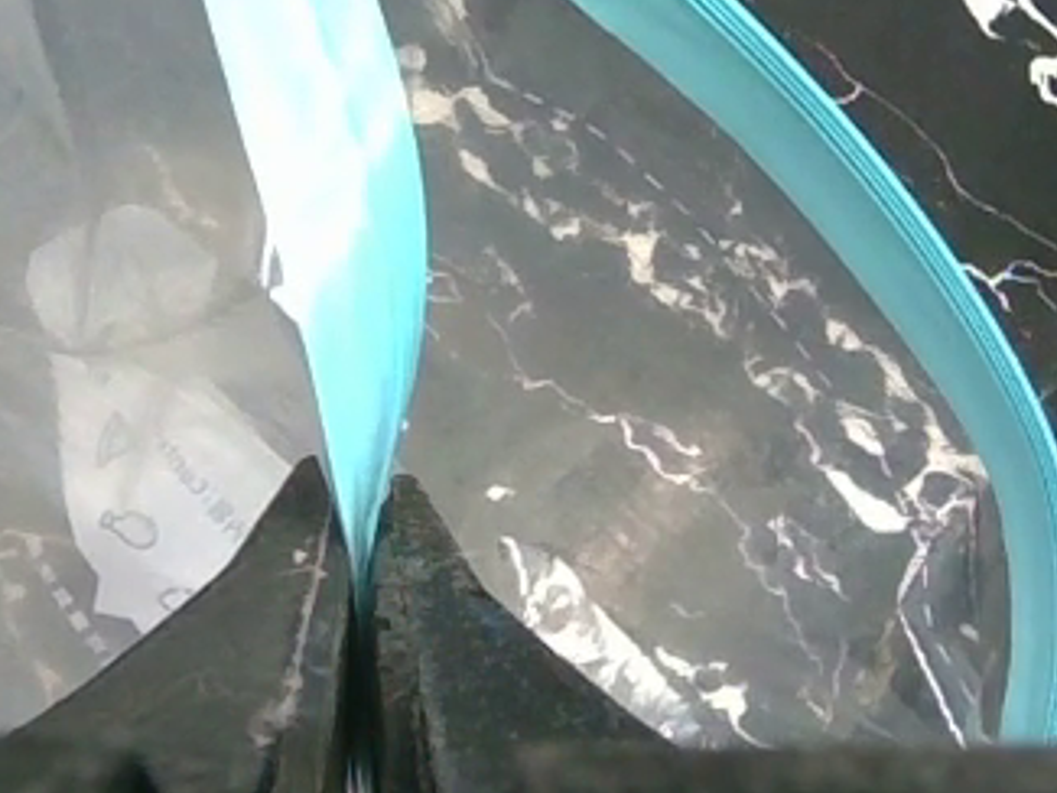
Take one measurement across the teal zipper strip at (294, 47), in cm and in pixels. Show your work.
Physical size ~ 1.5 cm
Endpoints: (223, 64), (385, 27)
Size in the image = sqrt((385 - 223)**2 + (64 - 27)**2) = 166 px
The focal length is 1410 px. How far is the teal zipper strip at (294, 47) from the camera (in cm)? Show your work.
Distance = focal length * physical size / size in the image = 1410 * 1.5 / 166 = 12.7 cm
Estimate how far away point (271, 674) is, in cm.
9.1
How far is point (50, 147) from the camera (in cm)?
34.2
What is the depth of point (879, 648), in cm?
34.7
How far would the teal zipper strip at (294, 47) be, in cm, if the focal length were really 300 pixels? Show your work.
Distance = focal length * physical size / size in the image = 300 * 1.5 / 166 = 2.7 cm
